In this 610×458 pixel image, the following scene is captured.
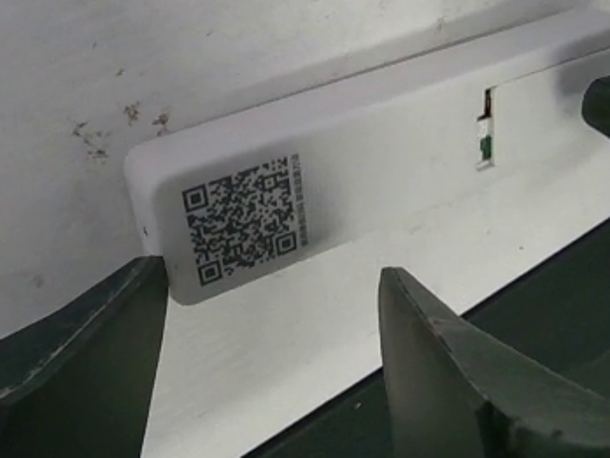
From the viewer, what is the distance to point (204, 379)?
0.20 m

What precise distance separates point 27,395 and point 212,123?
0.09m

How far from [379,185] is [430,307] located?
2.29 inches

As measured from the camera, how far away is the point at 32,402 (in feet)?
0.26

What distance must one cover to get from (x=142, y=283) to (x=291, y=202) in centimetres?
4.2

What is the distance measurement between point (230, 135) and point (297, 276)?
0.06m

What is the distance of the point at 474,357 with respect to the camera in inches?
3.73

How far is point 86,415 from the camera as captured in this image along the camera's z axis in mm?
100

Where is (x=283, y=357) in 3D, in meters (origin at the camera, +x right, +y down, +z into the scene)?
(-0.007, 0.038, 0.210)

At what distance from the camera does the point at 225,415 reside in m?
0.21

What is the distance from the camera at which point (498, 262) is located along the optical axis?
0.24m

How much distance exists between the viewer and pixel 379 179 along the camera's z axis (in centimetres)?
16.8

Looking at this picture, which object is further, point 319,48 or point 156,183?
point 319,48

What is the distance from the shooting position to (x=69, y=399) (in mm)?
92

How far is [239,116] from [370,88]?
0.108 feet

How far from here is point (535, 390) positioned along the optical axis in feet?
0.27

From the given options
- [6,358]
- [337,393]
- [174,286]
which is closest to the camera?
[6,358]

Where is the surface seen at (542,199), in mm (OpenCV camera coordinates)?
(83, -11, 243)

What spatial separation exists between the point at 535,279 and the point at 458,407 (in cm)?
19.3

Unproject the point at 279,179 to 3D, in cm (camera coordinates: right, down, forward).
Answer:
(-0.6, -1.1, 15.4)

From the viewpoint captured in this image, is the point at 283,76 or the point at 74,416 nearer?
the point at 74,416

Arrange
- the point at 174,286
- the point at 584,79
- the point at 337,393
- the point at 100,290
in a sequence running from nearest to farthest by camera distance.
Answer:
1. the point at 100,290
2. the point at 174,286
3. the point at 584,79
4. the point at 337,393

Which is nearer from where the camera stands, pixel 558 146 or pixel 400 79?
pixel 400 79
